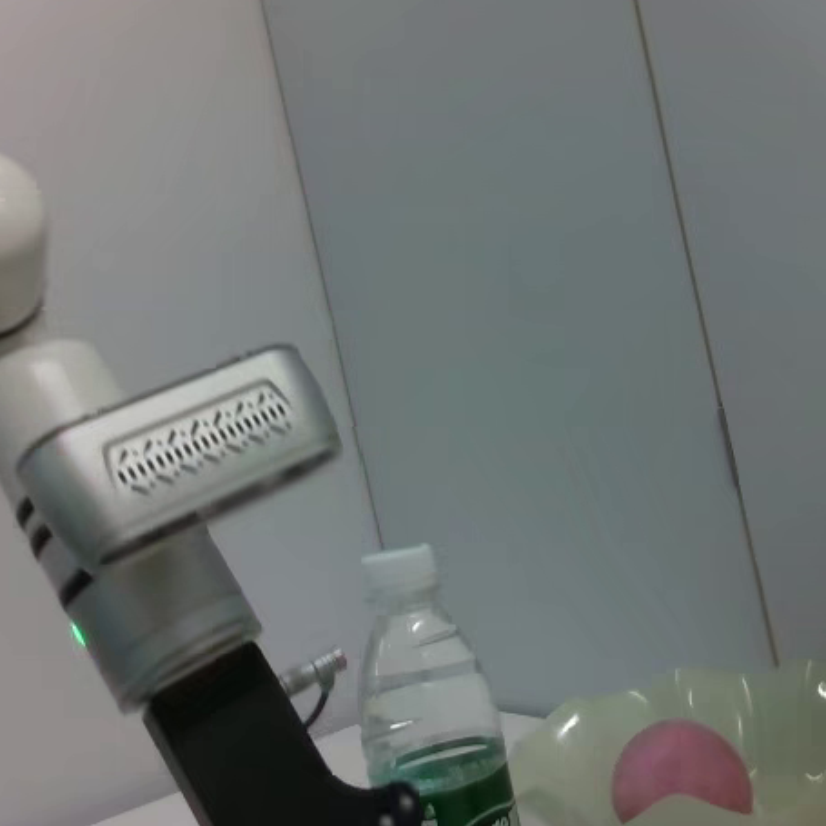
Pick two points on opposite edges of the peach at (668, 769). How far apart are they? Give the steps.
True size ≈ 6.4 cm
Edges: (612, 774), (744, 764)
Apparent size = sqrt((744 - 612)^2 + (774 - 764)^2) = 132 px
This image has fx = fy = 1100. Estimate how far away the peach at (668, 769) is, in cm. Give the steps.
Depth = focal length * true size / apparent size = 1100 * 6.4 / 132 = 53.3 cm
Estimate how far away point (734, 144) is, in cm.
62.5
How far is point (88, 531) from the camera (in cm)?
37.3
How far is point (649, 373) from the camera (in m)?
0.70
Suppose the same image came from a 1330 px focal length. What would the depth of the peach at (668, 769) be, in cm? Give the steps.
Depth = focal length * true size / apparent size = 1330 * 6.4 / 132 = 64.5 cm
